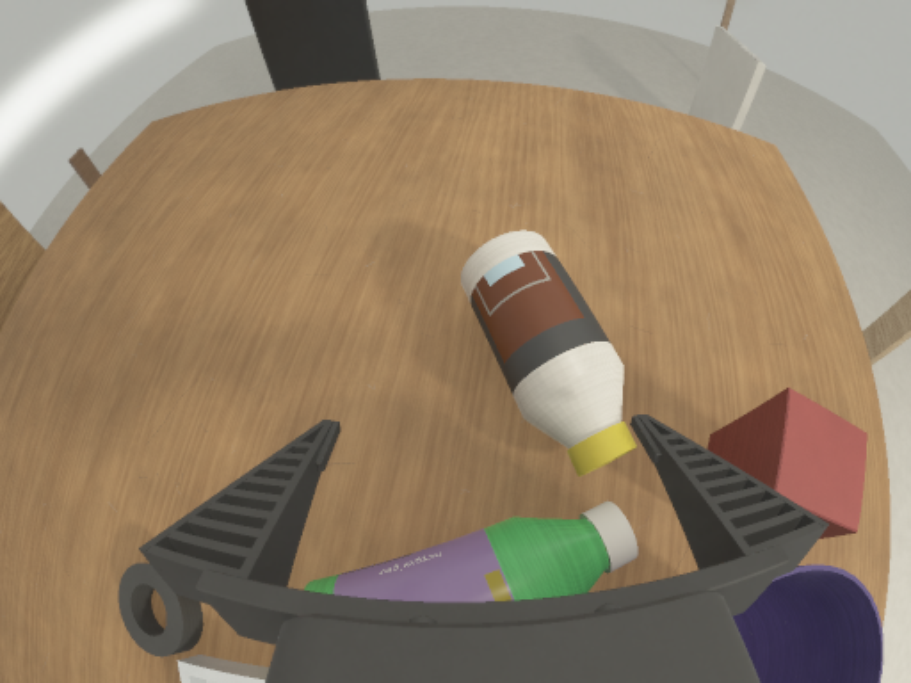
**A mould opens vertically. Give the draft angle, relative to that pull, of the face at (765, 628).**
~16°

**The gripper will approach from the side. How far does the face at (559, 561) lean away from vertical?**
~62°

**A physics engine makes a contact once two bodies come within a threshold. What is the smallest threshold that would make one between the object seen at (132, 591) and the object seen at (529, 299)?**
~8.3 in

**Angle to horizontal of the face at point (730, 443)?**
~90°

